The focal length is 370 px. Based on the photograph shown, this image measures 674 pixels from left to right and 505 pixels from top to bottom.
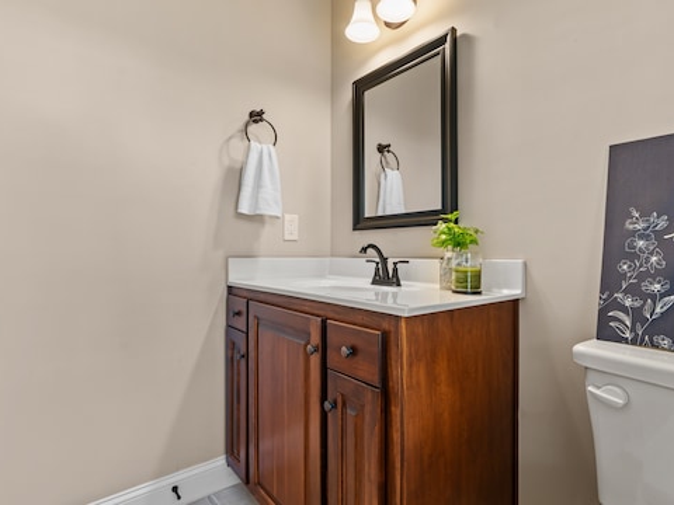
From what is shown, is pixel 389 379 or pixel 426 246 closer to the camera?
pixel 389 379

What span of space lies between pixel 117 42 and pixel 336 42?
1.07 m

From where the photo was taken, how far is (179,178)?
1.60 meters

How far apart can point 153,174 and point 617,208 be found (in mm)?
1617

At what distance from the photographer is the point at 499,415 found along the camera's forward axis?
3.68 ft

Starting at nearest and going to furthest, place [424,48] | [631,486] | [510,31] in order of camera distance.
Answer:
[631,486], [510,31], [424,48]

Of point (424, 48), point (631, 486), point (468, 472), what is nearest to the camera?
point (631, 486)

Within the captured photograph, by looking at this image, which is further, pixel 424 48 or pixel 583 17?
pixel 424 48

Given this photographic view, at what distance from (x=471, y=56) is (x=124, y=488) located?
210 centimetres

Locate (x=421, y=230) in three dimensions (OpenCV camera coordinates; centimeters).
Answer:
(36, -9, 154)

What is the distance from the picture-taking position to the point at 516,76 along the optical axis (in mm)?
1226

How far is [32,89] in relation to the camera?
1.31 meters

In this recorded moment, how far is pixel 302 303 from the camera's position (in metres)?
1.20

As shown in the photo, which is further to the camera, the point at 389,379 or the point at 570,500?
the point at 570,500

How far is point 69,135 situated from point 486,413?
5.51 feet

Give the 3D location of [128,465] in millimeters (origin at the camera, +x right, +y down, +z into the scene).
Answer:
(-799, 820, 1465)

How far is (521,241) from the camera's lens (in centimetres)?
120

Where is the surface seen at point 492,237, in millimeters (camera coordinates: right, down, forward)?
(551, -52, 1288)

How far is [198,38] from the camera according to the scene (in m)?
1.64

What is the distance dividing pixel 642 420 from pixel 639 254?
15.9 inches

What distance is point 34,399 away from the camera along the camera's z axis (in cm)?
131

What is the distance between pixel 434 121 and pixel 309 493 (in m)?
1.39

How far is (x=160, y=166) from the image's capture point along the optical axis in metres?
1.55
